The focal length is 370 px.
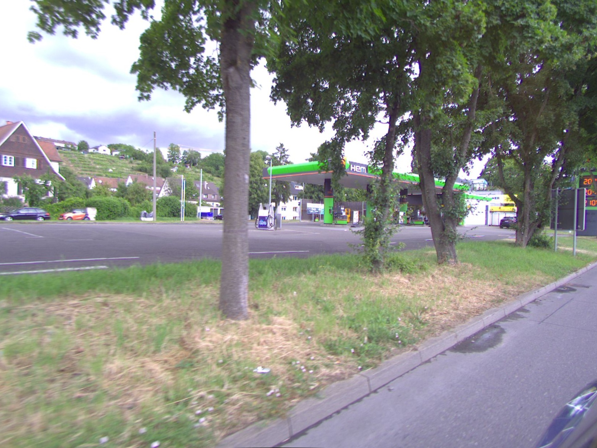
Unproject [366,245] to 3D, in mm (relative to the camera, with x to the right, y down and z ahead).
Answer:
(1394, 417, 7710)

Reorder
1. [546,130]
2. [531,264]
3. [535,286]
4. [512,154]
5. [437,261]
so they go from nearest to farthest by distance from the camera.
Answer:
[535,286] < [437,261] < [531,264] < [546,130] < [512,154]

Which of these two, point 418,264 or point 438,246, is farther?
point 438,246

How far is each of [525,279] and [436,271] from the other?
210cm

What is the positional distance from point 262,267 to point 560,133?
17.0 meters

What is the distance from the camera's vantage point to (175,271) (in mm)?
5615

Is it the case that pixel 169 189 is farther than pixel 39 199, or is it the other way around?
pixel 169 189

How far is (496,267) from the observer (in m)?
9.53

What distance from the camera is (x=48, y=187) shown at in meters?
41.7

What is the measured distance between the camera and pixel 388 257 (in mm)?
8793

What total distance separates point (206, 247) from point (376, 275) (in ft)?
19.4

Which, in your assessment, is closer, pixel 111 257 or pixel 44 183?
pixel 111 257

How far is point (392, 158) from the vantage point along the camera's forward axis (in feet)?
24.7

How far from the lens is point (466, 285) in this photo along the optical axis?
7.26 meters

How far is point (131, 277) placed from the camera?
505 cm

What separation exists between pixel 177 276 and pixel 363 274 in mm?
3645

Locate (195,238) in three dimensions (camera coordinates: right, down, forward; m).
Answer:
(-3.97, 0.55, 14.11)

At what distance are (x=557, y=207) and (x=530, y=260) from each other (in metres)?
6.22

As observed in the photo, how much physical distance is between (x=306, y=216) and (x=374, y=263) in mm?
51379

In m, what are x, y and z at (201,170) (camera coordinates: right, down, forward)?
(-17.91, -9.47, 67.56)

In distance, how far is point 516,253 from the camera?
11895mm

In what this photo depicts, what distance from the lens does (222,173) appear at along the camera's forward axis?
250ft

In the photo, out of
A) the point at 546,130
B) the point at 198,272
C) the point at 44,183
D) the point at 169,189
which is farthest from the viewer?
the point at 169,189
